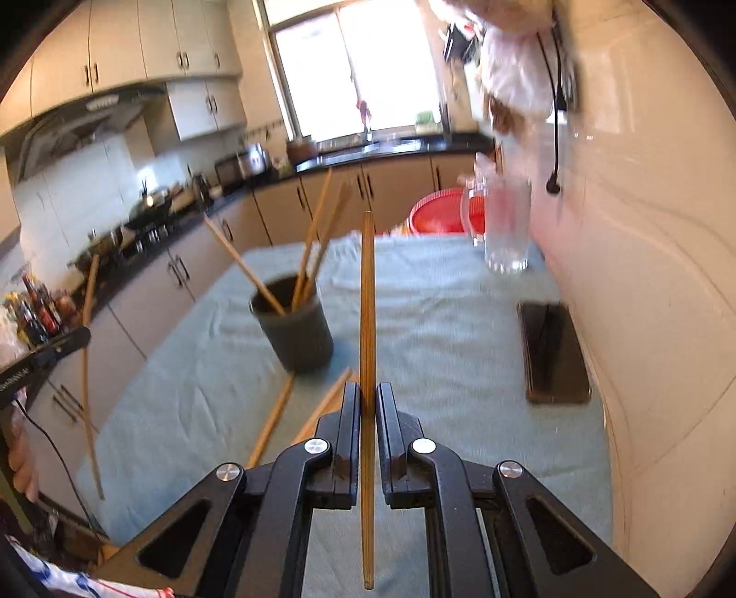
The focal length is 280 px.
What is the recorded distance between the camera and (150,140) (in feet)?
3.836

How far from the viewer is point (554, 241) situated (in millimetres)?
588

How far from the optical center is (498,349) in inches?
12.13

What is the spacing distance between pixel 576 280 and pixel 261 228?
1714 millimetres

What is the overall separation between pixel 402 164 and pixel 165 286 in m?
1.278

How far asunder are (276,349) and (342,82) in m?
2.083

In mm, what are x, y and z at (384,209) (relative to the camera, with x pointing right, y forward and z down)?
(119, 1476, -596)

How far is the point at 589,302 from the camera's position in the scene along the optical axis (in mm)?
426

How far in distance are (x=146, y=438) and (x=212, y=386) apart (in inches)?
5.37

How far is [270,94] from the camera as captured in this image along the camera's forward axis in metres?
1.544

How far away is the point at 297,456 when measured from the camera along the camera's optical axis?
74 mm

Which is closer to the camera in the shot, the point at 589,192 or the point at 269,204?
the point at 589,192

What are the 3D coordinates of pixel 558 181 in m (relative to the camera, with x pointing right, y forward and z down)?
(0.459, 0.488, -0.323)

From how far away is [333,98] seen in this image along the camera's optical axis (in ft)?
5.230

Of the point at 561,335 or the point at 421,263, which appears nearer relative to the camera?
the point at 561,335

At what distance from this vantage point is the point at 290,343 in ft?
1.022

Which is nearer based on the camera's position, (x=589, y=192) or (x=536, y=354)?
(x=536, y=354)

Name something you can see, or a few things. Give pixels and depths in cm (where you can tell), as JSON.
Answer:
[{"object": "dark phone", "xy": [554, 352], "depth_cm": 27.2}, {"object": "glass mug", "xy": [503, 221]}, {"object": "red basin", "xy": [441, 213], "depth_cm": 90.7}]
